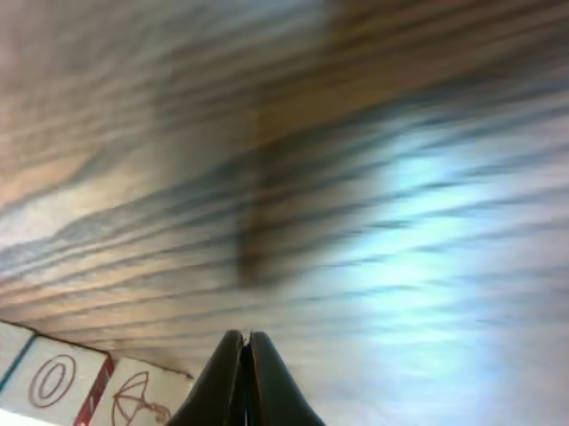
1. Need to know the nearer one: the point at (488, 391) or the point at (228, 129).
The point at (228, 129) is closest.
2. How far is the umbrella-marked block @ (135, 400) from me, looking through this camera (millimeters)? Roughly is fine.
Estimated at 134 millimeters.
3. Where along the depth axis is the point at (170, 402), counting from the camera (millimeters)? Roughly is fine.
Around 137 millimeters.
